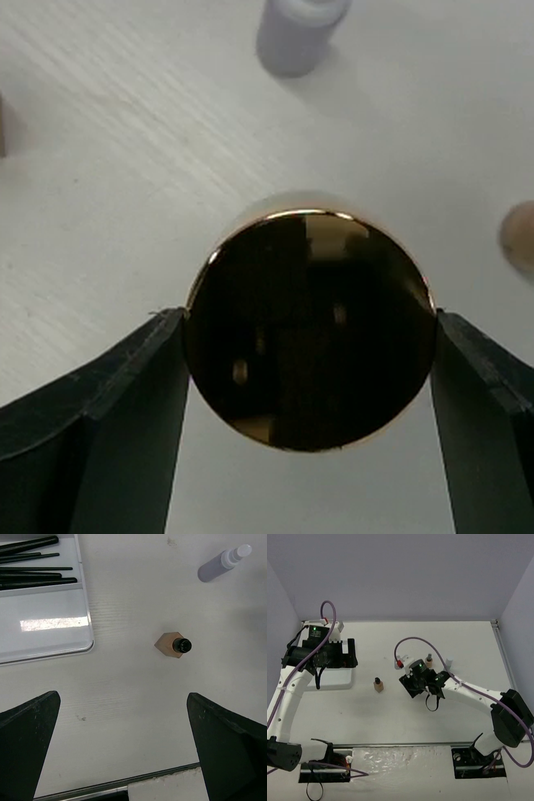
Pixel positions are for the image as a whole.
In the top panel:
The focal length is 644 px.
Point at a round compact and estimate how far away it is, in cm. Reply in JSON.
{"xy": [307, 275], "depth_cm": 13.5}
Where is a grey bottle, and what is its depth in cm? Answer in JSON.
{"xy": [307, 4], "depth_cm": 21.9}
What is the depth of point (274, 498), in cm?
30.8
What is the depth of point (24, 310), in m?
0.29
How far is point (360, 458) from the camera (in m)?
0.31
